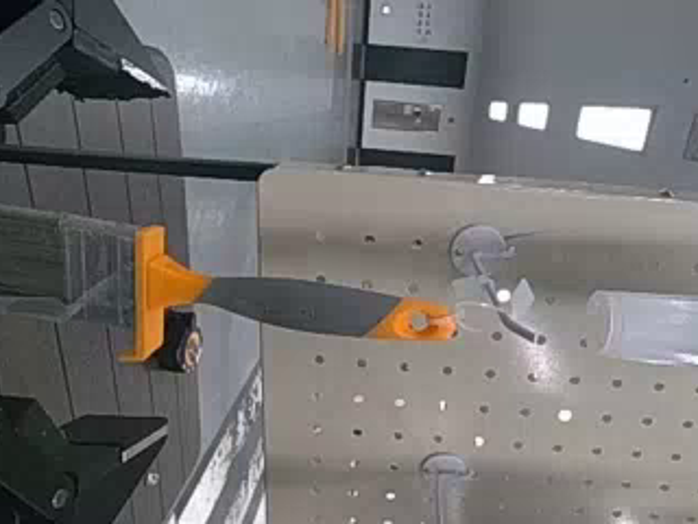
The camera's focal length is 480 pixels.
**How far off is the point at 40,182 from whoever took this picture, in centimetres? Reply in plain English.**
Along the camera's viewing axis, the point at 40,182 is 50.6 cm out.

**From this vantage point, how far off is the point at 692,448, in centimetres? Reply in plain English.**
The estimated depth of the point at 692,448 from the camera is 31.5 cm.

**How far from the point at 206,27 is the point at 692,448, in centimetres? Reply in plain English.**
From the point at 692,448 to the point at 206,27 it is 138.8 cm.

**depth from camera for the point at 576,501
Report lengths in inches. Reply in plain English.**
Looking through the camera, the point at 576,501 is about 13.4 in away.

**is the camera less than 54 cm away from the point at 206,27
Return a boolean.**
False

